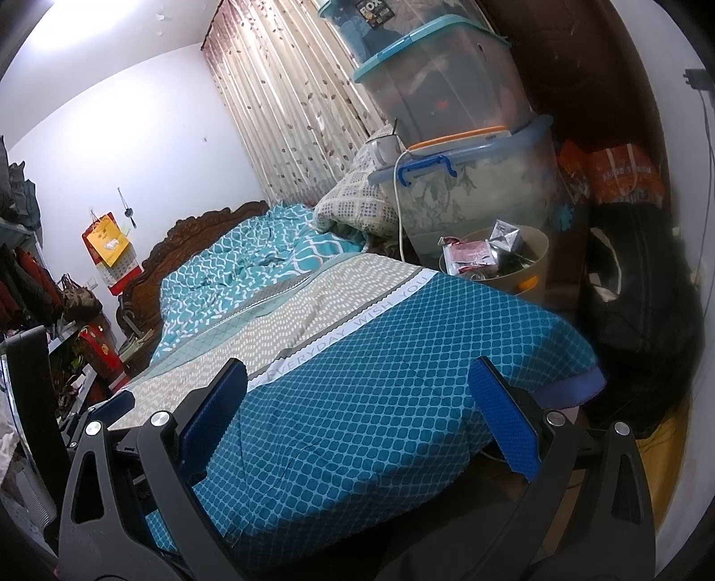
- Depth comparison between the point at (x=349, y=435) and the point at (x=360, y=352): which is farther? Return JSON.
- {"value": "point at (x=360, y=352)"}
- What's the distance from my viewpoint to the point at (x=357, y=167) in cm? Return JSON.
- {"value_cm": 98.1}
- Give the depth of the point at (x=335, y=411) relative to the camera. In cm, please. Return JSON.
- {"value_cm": 29.1}
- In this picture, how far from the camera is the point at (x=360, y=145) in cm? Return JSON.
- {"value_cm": 153.0}
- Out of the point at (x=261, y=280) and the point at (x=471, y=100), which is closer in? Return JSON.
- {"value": "point at (x=471, y=100)"}
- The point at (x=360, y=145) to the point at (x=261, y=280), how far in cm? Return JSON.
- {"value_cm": 101.9}
